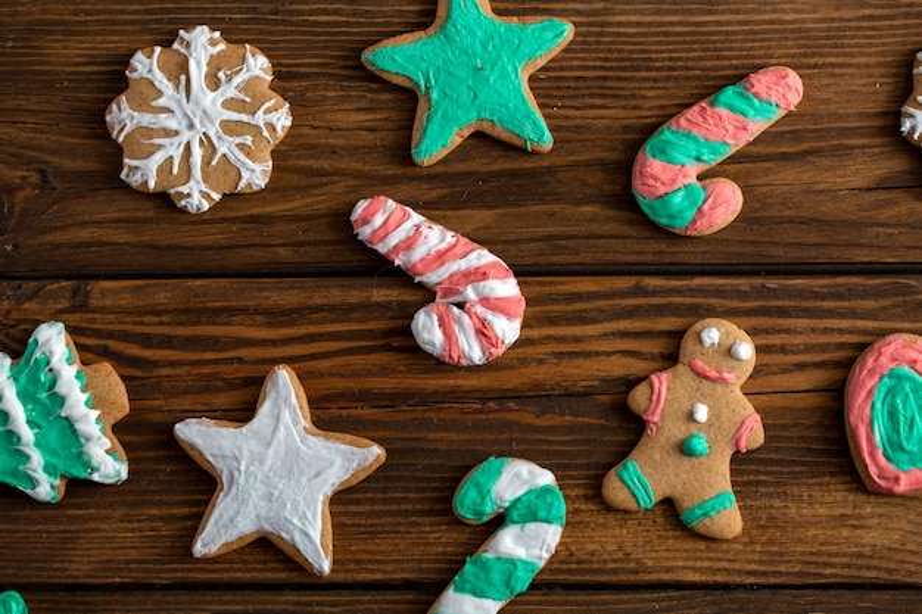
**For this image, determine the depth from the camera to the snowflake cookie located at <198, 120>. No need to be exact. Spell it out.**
twenty-three inches

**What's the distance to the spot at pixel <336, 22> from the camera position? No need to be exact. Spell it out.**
twenty-three inches

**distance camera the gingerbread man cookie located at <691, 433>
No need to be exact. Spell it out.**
twenty-two inches

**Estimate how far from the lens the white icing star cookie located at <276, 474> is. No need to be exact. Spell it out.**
twenty-three inches

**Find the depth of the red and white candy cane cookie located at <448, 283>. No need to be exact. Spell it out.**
twenty-three inches

